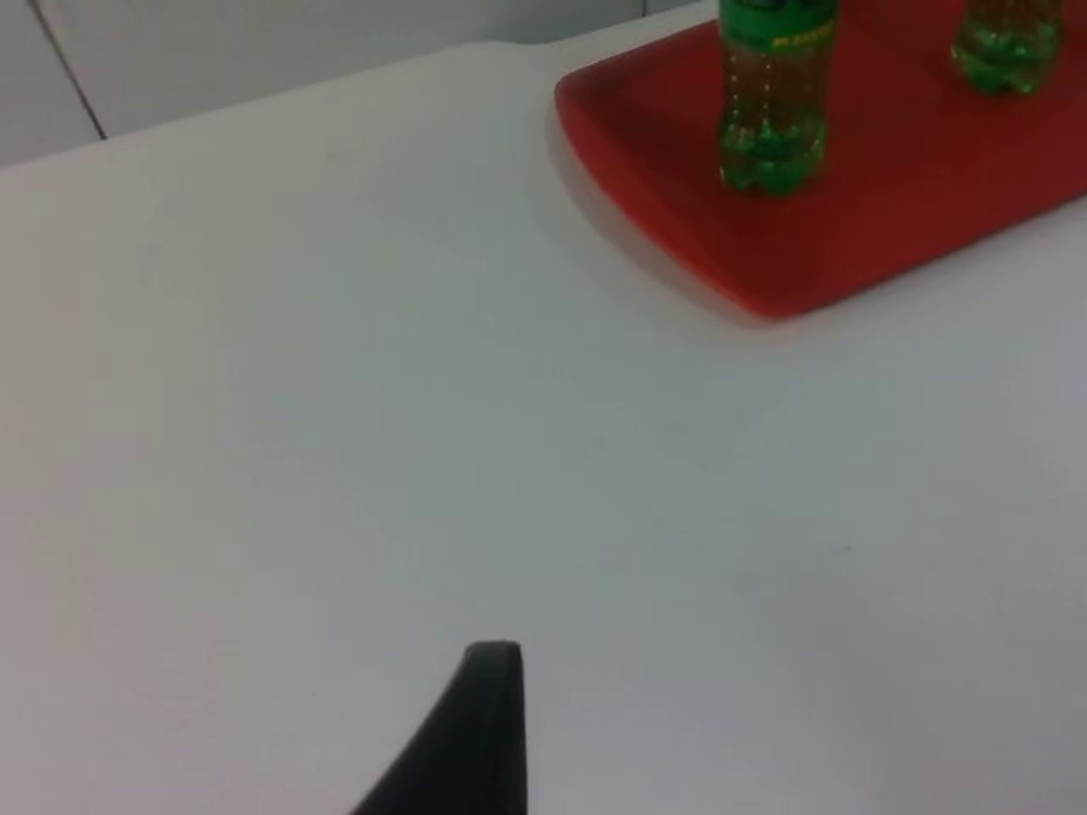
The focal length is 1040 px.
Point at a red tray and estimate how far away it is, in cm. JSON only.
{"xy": [938, 165], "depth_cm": 61.1}
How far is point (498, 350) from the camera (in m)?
0.552
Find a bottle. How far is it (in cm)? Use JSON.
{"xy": [778, 41], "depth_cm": 52.5}
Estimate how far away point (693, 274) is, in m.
0.576
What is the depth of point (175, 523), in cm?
49.8
